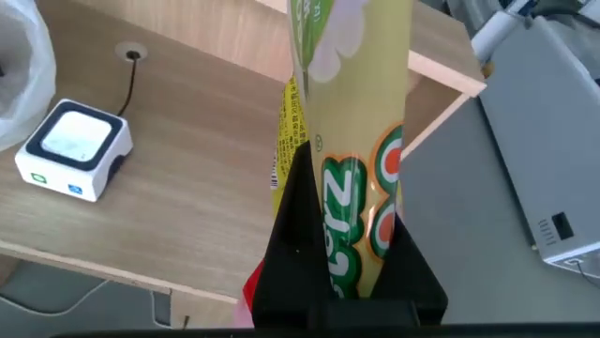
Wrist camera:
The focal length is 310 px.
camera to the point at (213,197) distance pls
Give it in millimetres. approx. 470 millimetres
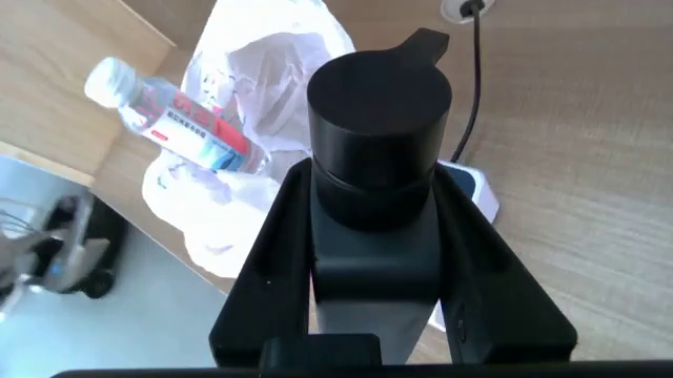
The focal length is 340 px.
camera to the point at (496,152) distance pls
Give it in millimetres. approx. 281 millimetres
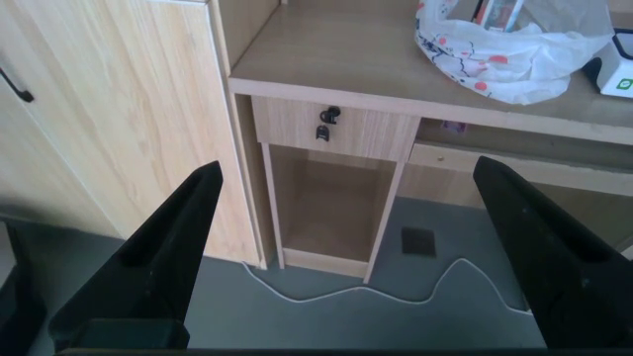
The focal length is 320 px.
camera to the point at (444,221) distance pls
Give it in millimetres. approx. 1166 millimetres
